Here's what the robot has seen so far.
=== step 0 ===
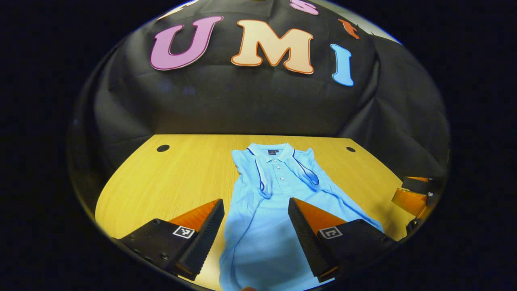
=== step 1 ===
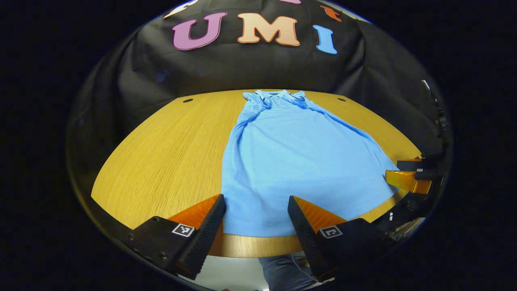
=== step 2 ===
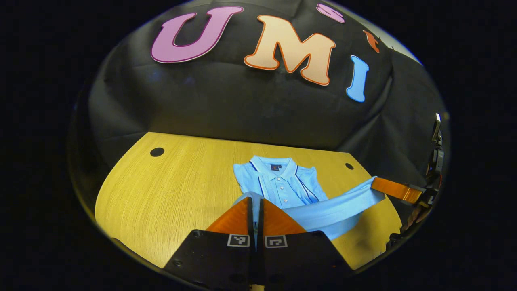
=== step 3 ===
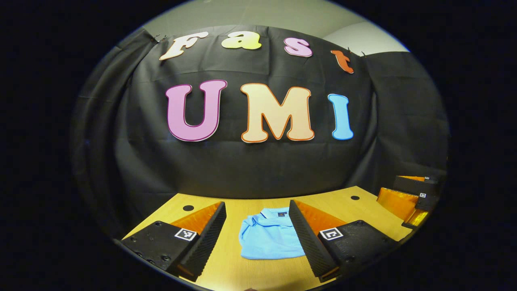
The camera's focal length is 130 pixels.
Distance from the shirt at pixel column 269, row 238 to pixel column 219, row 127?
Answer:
51.0 cm
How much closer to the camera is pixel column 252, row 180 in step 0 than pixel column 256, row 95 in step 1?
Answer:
18.6 cm
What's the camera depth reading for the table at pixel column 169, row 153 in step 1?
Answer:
21.8 cm
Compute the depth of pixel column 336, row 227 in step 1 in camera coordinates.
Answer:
6.2 cm
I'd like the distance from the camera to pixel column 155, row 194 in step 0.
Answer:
21.4 cm
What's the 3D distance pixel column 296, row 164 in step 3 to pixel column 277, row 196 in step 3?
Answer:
20.6 cm
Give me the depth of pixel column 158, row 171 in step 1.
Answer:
17.7 cm
